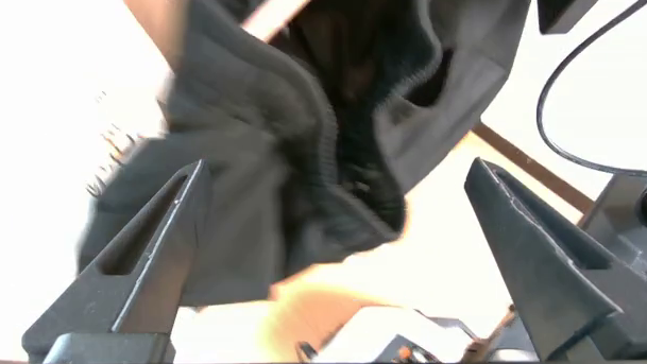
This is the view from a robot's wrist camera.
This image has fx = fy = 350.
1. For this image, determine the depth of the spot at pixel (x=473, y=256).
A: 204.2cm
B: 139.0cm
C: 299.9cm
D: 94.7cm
B: 139.0cm
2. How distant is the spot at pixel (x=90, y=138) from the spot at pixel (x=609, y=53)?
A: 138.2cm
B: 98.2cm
A: 138.2cm
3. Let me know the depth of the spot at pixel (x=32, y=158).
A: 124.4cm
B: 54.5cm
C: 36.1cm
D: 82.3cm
C: 36.1cm
